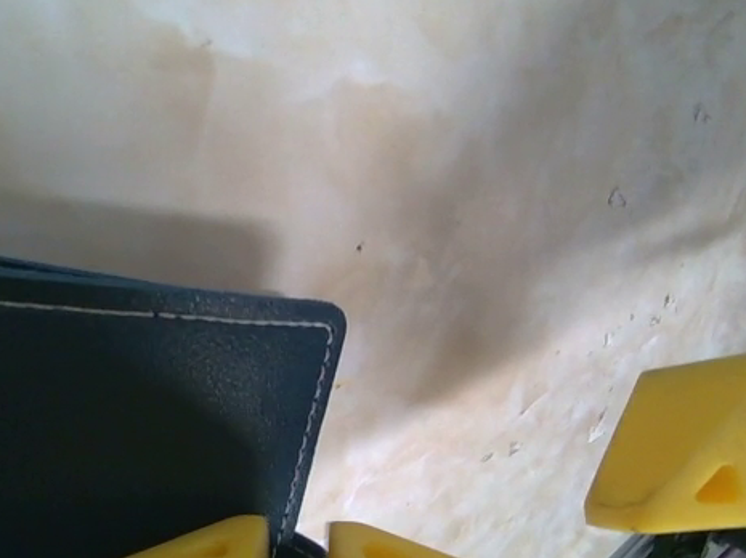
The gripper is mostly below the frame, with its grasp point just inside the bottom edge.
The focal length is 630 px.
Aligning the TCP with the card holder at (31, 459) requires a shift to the left.
